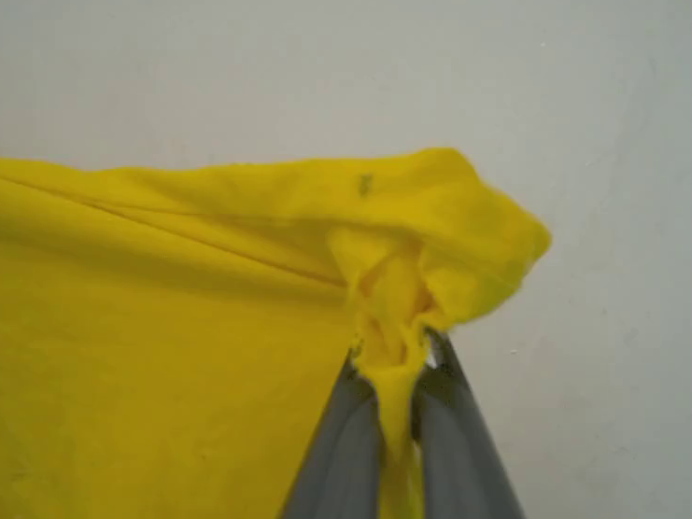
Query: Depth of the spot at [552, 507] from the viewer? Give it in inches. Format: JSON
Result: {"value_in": 10.2}
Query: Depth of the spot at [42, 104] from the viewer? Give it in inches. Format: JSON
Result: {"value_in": 11.6}
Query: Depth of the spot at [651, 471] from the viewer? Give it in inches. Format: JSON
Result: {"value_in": 9.2}
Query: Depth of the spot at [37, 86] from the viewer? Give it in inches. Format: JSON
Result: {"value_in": 11.5}
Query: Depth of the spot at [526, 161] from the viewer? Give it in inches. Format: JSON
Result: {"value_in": 8.9}
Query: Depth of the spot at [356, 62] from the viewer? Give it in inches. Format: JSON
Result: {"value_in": 9.4}
